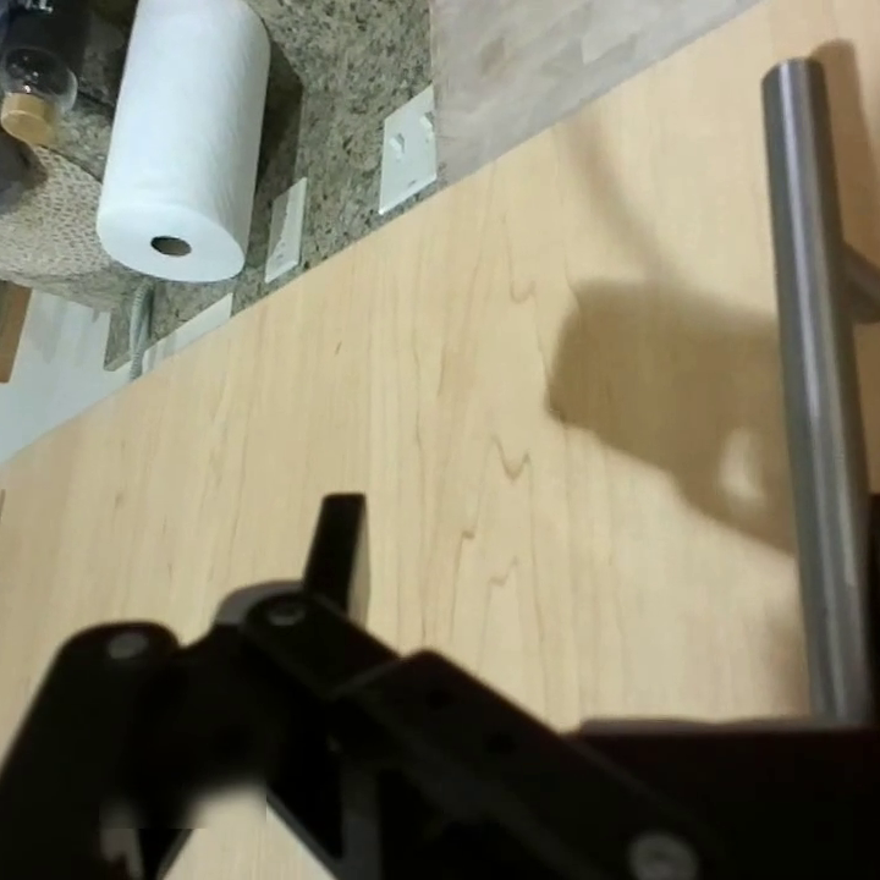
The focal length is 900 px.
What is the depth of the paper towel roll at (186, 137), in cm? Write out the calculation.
Physical span: about 15.1 cm
Edge pixels: (112, 128), (258, 146)
Span in pixels = sqrt((258 - 112)^2 + (146 - 128)^2) = 147 px
Depth = focal length * physical span / span in pixels = 900 * 15.1 / 147 = 92.4 cm
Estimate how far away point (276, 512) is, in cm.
32.2
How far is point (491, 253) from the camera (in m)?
0.26
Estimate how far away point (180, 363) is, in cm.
43.4
